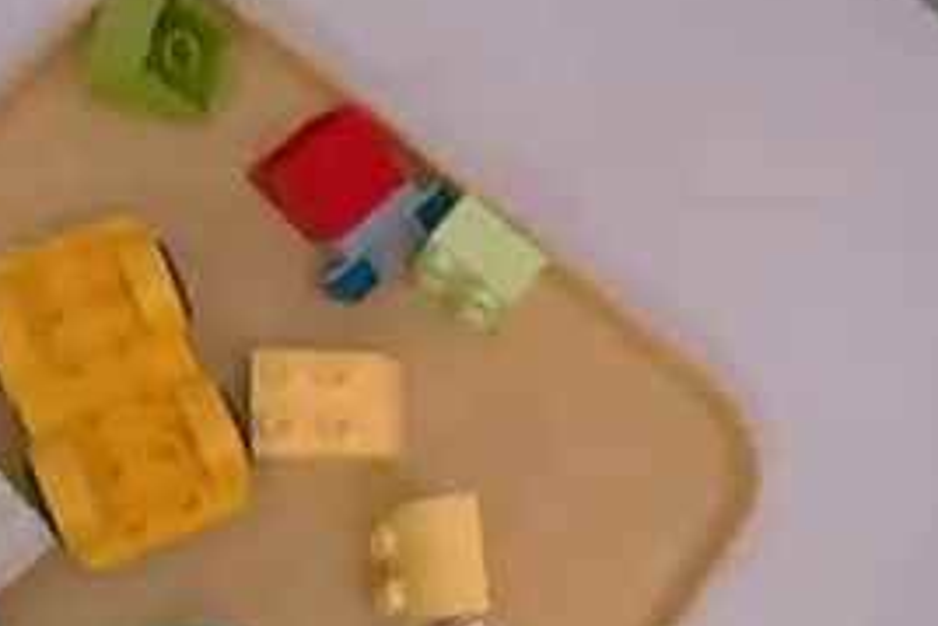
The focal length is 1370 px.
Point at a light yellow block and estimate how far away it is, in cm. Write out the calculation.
Location: (327, 403)
Opposite edges: (250, 405), (400, 405)
Apparent size = 400 - 250 = 150 px
Actual size: about 4.5 cm
Distance = focal length * actual size / apparent size = 1370 * 4.5 / 150 = 41.1 cm
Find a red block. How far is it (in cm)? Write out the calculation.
Location: (337, 169)
Opposite edges: (283, 216), (379, 130)
Apparent size = sqrt((379 - 283)^2 + (216 - 130)^2) = 129 px
Actual size: about 4.0 cm
Distance = focal length * actual size / apparent size = 1370 * 4.0 / 129 = 42.5 cm
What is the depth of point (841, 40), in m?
0.493
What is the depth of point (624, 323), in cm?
44.1
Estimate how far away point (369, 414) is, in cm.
40.6
